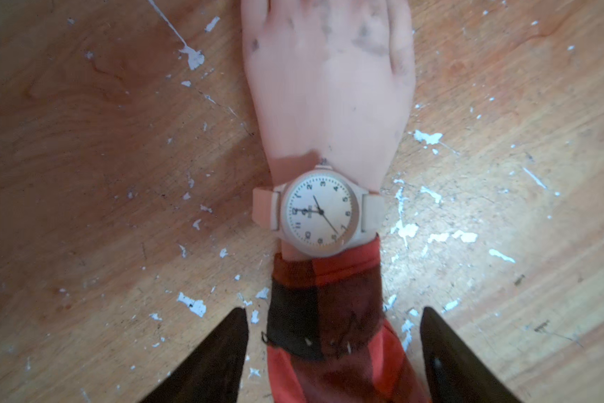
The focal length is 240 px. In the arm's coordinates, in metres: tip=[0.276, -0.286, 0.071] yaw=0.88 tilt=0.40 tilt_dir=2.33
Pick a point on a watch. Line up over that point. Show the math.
Watch: pixel (319, 211)
Where the gripper would land: (331, 306)
Gap right in the picture ≈ -0.005 m
Gap up in the picture ≈ 0.040 m
Picture right, in the arm's axes = (cos(yaw), sin(yaw)) = (cos(0.88), sin(0.88)) = (0.637, 0.771)
Picture up, in the arm's axes = (-sin(yaw), cos(yaw)) = (-0.771, 0.637)
Move = gap right × picture right + gap up × picture up = -0.005 × (0.637, 0.771) + 0.040 × (-0.771, 0.637) = (-0.034, 0.022) m
Goal = tip + move = (0.276, -0.286) + (-0.034, 0.022) = (0.242, -0.264) m
Length of the move = √((-0.034)² + 0.022²) = 0.040 m
Lined up to begin with (within 0.02 m)? 0.040 ≥ 0.02, so no
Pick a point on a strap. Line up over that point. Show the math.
Strap: pixel (373, 201)
Where the gripper would land: (331, 306)
Gap right in the picture ≈ 0.019 m
Gap up in the picture ≈ 0.043 m
Picture right, in the arm's axes = (cos(yaw), sin(yaw)) = (cos(0.88), sin(0.88)) = (0.637, 0.771)
Picture up, in the arm's axes = (-sin(yaw), cos(yaw)) = (-0.771, 0.637)
Move = gap right × picture right + gap up × picture up = 0.019 × (0.637, 0.771) + 0.043 × (-0.771, 0.637) = (-0.021, 0.042) m
Goal = tip + move = (0.276, -0.286) + (-0.021, 0.042) = (0.255, -0.244) m
Length of the move = √((-0.021)² + 0.042²) = 0.047 m
Lined up to begin with (within 0.02 m)? 0.047 ≥ 0.02, so no
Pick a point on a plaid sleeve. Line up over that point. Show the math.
Plaid sleeve: pixel (336, 355)
Where the gripper would land: (331, 306)
Gap right in the picture ≈ 0.002 m
Gap up in the picture ≈ -0.020 m
Picture right, in the arm's axes = (cos(yaw), sin(yaw)) = (cos(0.88), sin(0.88)) = (0.637, 0.771)
Picture up, in the arm's axes = (-sin(yaw), cos(yaw)) = (-0.771, 0.637)
Move = gap right × picture right + gap up × picture up = 0.002 × (0.637, 0.771) + (-0.020) × (-0.771, 0.637) = (0.017, -0.011) m
Goal = tip + move = (0.276, -0.286) + (0.017, -0.011) = (0.293, -0.297) m
Length of the move = √(0.017² + (-0.011)²) = 0.02025 m
Lined up to begin with (within 0.02 m)? 0.02025 ≥ 0.02, so no
